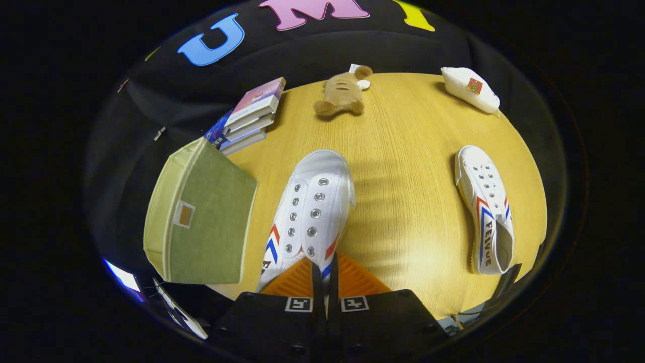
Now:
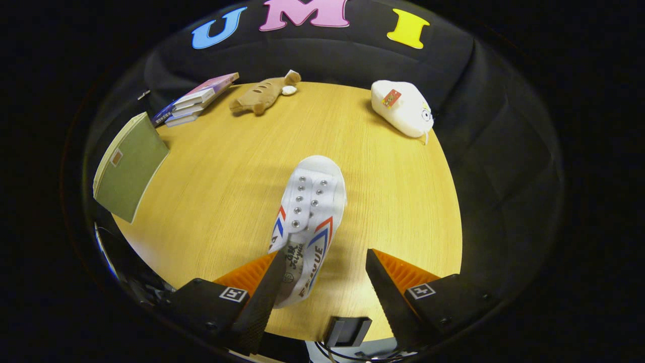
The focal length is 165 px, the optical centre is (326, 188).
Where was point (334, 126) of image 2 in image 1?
[440, 115]
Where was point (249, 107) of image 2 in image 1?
[345, 107]
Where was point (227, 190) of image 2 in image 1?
[401, 199]
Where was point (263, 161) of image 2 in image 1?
[415, 160]
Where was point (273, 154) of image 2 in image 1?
[418, 151]
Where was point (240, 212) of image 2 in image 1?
[430, 216]
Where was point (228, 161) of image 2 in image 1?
[373, 169]
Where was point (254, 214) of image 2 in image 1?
[445, 213]
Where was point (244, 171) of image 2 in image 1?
[405, 175]
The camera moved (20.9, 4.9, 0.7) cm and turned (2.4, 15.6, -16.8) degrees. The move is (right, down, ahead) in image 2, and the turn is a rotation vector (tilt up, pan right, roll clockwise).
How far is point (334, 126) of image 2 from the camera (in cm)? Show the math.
Match in image 1: (440, 115)
Lens distortion: too large to triangulate
Depth by eye ≈ 35.6 cm
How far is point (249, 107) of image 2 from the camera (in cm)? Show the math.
Match in image 1: (345, 107)
Lens distortion: too large to triangulate
Depth by eye ≈ 35.5 cm
